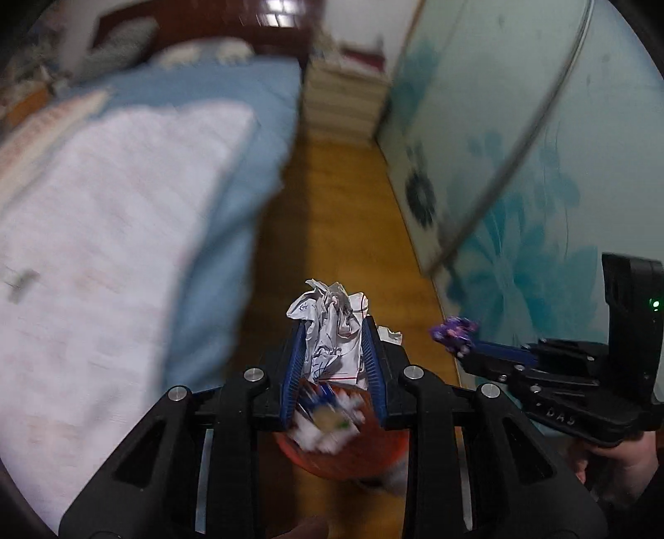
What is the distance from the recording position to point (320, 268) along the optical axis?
863 millimetres

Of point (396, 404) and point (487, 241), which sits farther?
point (487, 241)

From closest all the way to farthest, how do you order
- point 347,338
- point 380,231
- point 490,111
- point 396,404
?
point 396,404
point 347,338
point 490,111
point 380,231

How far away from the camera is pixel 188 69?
77.2cm

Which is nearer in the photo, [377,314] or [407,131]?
[377,314]

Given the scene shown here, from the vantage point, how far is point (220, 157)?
0.296 meters

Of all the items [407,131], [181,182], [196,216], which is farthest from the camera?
[407,131]

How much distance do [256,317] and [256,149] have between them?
0.485m

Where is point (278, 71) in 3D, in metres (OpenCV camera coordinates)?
(-0.231, -0.843, 0.855)

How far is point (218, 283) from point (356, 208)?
0.971 meters

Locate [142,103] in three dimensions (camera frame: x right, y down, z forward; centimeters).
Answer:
(-53.0, -45.5, 45.5)

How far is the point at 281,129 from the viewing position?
1.628 ft

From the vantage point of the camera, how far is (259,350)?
64.5 centimetres

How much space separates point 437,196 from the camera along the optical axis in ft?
2.988

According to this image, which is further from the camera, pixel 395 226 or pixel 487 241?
pixel 395 226

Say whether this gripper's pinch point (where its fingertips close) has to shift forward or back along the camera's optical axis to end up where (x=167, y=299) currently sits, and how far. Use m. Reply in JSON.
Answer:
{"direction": "forward", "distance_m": 0.031}

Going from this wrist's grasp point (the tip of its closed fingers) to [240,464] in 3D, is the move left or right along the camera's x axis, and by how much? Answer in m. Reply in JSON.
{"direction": "left", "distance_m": 0.021}

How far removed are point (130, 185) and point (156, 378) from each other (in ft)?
0.850

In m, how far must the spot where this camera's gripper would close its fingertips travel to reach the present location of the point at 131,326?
0.142

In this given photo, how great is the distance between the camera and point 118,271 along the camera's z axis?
0.528 feet

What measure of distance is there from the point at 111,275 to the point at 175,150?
0.247 m

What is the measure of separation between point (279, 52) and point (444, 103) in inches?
40.25

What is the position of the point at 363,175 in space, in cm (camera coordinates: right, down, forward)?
(17.6, -49.3, 132.5)

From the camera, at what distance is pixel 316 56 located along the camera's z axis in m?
1.159

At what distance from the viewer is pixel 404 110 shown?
1250mm

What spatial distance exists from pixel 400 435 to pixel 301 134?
1611mm

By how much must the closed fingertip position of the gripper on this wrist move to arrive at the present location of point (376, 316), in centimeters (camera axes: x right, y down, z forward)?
(14.4, 12.9, 66.9)
